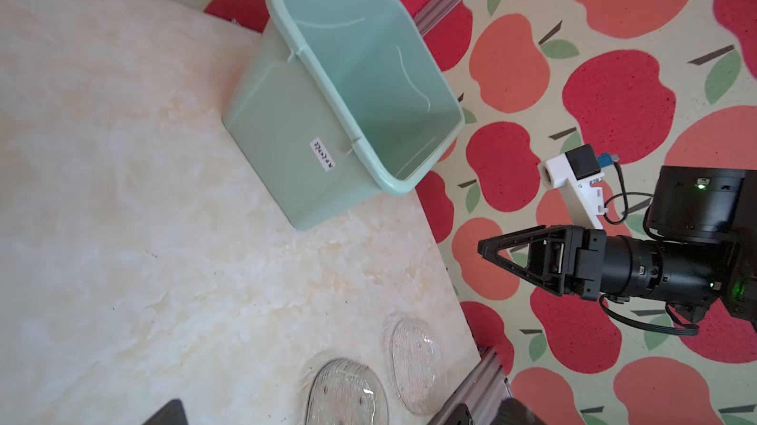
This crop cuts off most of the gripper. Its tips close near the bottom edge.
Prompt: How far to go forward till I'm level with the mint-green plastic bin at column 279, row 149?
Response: roughly 360 millimeters

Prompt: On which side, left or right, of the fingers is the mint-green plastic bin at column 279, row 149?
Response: left

